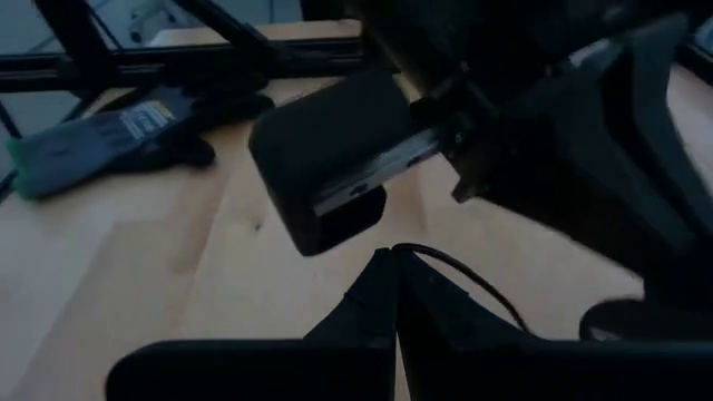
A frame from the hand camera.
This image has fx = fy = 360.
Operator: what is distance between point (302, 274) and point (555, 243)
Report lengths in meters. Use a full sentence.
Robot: Measured point to point, point (302, 274) and point (555, 243) are 0.187 m apart.
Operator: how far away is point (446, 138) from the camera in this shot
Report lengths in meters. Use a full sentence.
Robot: Judging by eye, point (446, 138) is 0.114 m from the camera.
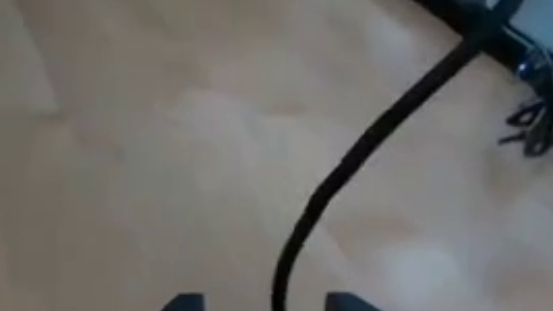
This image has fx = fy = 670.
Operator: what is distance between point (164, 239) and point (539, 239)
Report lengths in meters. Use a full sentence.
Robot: Measured point to point, point (164, 239) and point (539, 239) are 0.171 m apart.
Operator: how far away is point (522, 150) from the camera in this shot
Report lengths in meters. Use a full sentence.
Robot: Judging by eye, point (522, 150) is 0.361 m from the camera.
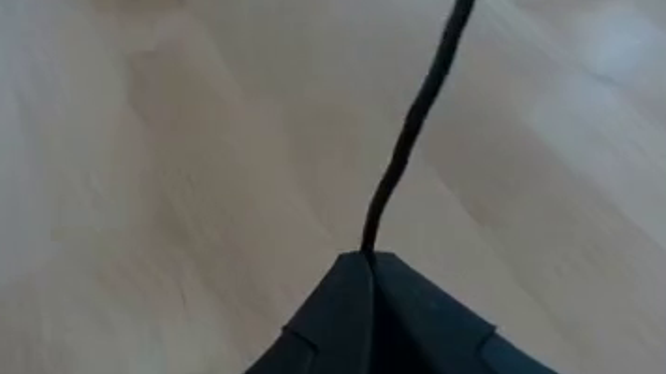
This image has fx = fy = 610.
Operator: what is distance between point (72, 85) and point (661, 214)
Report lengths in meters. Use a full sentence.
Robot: Measured point to point, point (72, 85) and point (661, 214) are 0.229 m apart.
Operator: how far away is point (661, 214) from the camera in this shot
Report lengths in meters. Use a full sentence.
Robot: Judging by eye, point (661, 214) is 0.202 m from the camera.
